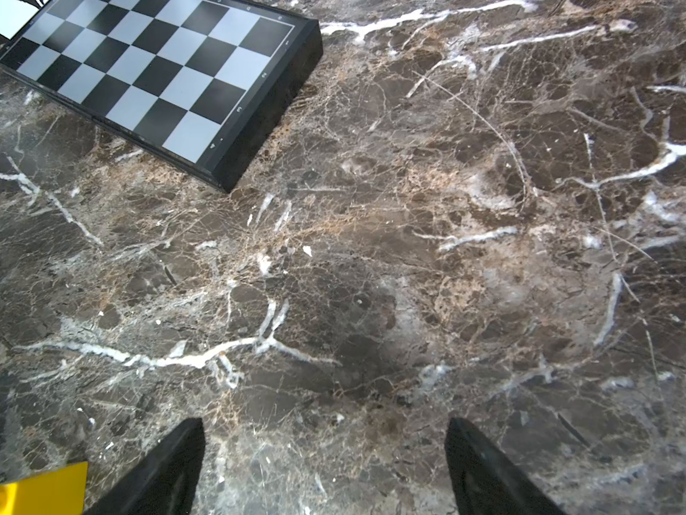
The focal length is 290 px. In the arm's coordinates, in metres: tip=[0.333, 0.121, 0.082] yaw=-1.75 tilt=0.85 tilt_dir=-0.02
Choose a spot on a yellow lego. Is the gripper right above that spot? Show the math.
Yellow lego: at (50, 493)
Spot straight below the gripper: (346, 413)
Error right in the picture ≈ -0.156 m
Error up in the picture ≈ -0.038 m
Picture right, in the arm's axes = (cos(yaw), sin(yaw)) = (cos(-1.75), sin(-1.75)) = (-0.178, -0.984)
Picture up, in the arm's axes = (-sin(yaw), cos(yaw)) = (0.984, -0.178)
Move = error right × picture right + error up × picture up = -0.156 × (-0.178, -0.984) + (-0.038) × (0.984, -0.178) = (-0.010, 0.160) m
New position = tip + move = (0.333, 0.121) + (-0.010, 0.160) = (0.323, 0.281) m
Distance to move = √((-0.010)² + 0.160²) = 0.160 m
Lined up (within 0.02 m)? 0.160 ≥ 0.02, so no
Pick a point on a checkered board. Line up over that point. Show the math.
Checkered board: at (173, 70)
Spot straight below the gripper: (346, 413)
Error right in the picture ≈ -0.127 m
Error up in the picture ≈ 0.227 m
Picture right, in the arm's axes = (cos(yaw), sin(yaw)) = (cos(-1.75), sin(-1.75)) = (-0.178, -0.984)
Picture up, in the arm's axes = (-sin(yaw), cos(yaw)) = (0.984, -0.178)
Move = error right × picture right + error up × picture up = -0.127 × (-0.178, -0.984) + 0.227 × (0.984, -0.178) = (0.246, 0.085) m
New position = tip + move = (0.333, 0.121) + (0.246, 0.085) = (0.579, 0.206) m
Distance to move = √(0.246² + 0.085²) = 0.260 m
Lined up before the move (within 0.02 m)? 0.260 ≥ 0.02, so no
